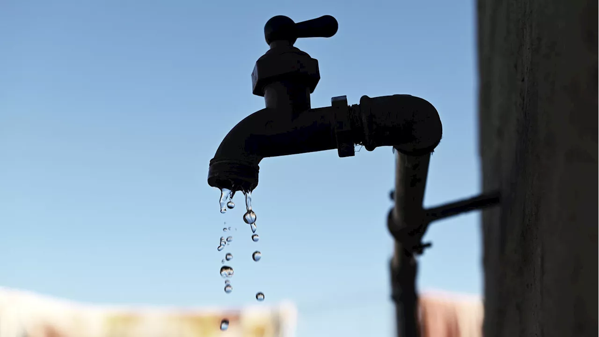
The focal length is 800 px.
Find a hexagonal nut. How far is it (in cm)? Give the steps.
Pixel: (284, 70)
Endpoints: (252, 72), (317, 66)
Apparent span = √((317 − 252)² + (72 − 66)²) = 65 px
True span ≈ 3.3 cm
Depth = focal length × true span / apparent span = 800 × 3.3 / 65 = 40.6 cm
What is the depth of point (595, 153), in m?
0.303
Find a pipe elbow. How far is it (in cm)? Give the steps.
Pixel: (400, 123)
Endpoints: (358, 114), (442, 133)
Apparent span = √((442 − 358)² + (133 − 114)²) = 86 px
True span ≈ 4.2 cm
Depth = focal length × true span / apparent span = 800 × 4.2 / 86 = 39.1 cm
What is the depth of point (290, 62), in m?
0.397
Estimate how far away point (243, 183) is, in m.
0.386
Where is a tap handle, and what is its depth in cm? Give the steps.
Pixel: (299, 29)
Endpoints: (264, 31), (338, 26)
Apparent span = √((338 − 264)² + (31 − 26)²) = 74 px
True span ≈ 3.8 cm
Depth = focal length × true span / apparent span = 800 × 3.8 / 74 = 41.1 cm
